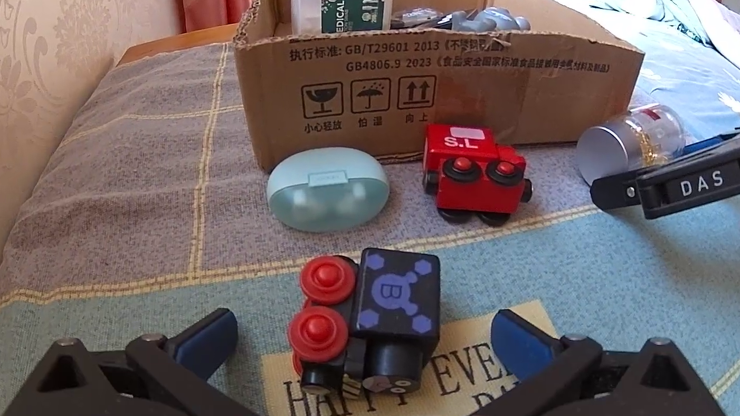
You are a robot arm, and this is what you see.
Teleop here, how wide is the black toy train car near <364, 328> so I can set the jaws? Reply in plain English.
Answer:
About 48 mm across.
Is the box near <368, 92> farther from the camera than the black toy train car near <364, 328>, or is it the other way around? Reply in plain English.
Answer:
It's the box.
